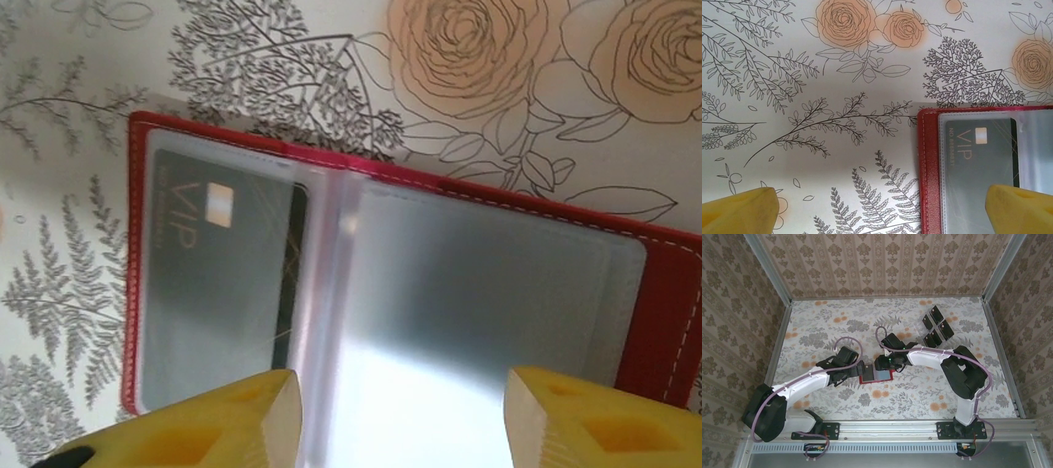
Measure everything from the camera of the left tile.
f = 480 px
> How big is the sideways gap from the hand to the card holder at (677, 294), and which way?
Best guess: 5.4 cm right.
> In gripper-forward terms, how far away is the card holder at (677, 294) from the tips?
It's 0.7 cm.
